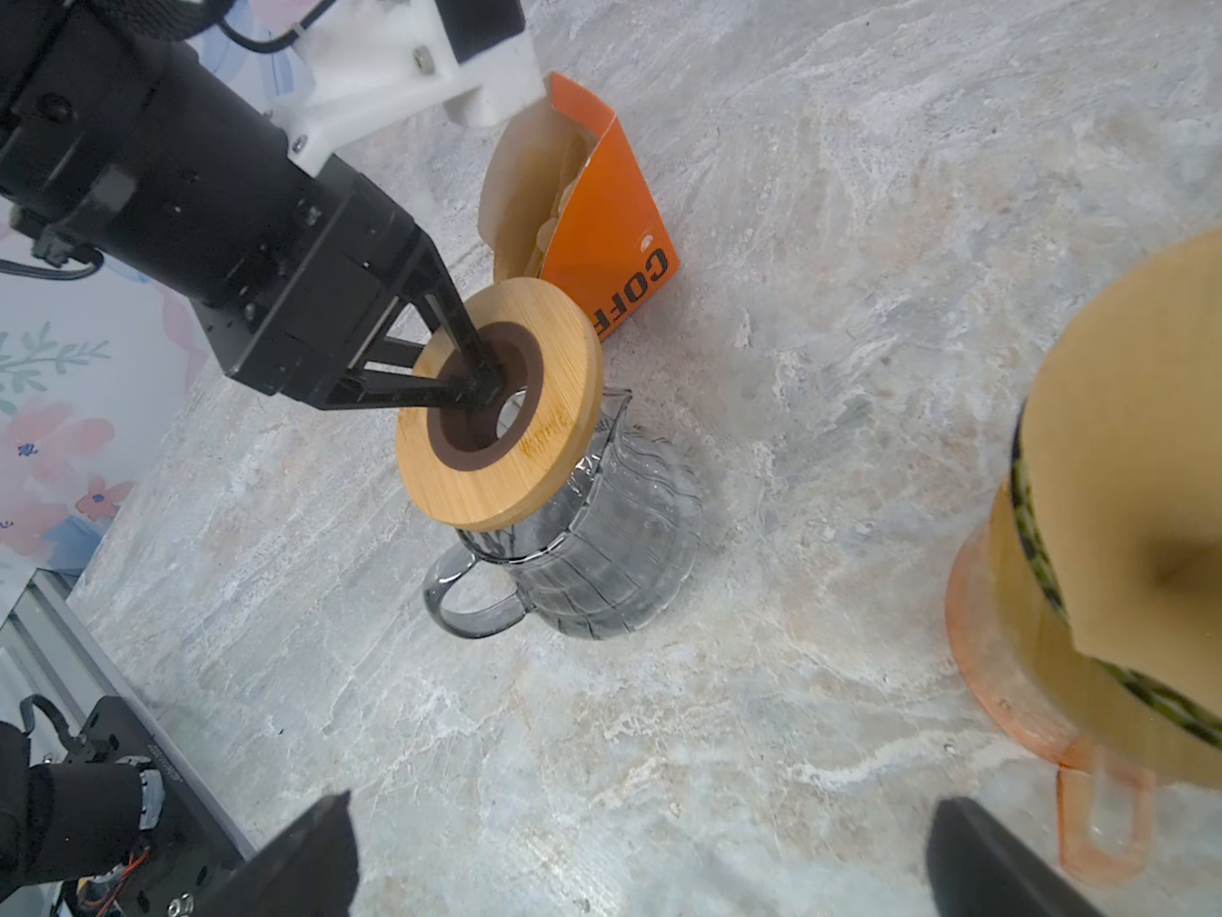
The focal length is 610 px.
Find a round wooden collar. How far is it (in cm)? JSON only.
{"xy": [481, 480], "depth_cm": 23.3}
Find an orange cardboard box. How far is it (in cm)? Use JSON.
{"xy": [572, 226], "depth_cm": 30.7}
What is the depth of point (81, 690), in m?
0.495
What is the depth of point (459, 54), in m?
0.198
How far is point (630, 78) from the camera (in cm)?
47.2
